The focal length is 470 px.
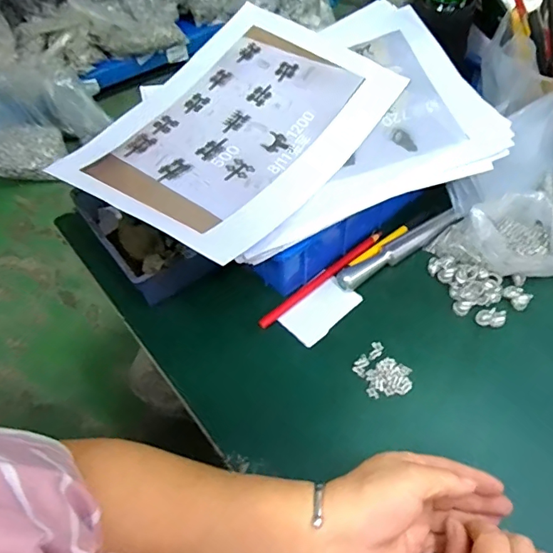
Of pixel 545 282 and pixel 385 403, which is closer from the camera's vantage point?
pixel 385 403

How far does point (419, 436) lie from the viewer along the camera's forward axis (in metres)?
0.38

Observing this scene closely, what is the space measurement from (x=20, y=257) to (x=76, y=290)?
0.24 metres

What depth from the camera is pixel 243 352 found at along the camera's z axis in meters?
0.44

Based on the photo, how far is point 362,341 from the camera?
0.43m

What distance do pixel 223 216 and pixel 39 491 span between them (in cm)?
23.2

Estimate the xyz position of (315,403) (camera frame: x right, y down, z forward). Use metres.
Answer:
(0.036, 0.112, 0.411)

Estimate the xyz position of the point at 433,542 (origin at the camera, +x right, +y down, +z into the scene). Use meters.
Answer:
(0.112, 0.189, 0.323)

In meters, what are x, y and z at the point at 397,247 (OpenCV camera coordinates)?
(0.126, -0.030, 0.478)

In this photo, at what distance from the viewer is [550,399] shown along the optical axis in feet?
1.29

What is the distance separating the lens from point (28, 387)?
1326 mm

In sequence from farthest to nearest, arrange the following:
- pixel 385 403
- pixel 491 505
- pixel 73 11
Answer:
1. pixel 73 11
2. pixel 385 403
3. pixel 491 505

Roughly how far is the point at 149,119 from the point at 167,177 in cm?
8.5

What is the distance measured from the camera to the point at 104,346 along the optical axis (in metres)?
1.35

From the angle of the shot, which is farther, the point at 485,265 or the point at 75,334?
the point at 75,334

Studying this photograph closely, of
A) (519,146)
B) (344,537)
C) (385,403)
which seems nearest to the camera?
(344,537)

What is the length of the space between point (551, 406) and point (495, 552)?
16.6cm

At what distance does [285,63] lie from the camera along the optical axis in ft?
1.62

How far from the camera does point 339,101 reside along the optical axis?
469 millimetres

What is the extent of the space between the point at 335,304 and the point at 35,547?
1.033 feet

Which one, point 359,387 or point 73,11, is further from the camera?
point 73,11

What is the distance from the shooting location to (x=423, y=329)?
17.29 inches

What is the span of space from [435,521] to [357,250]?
26.3cm
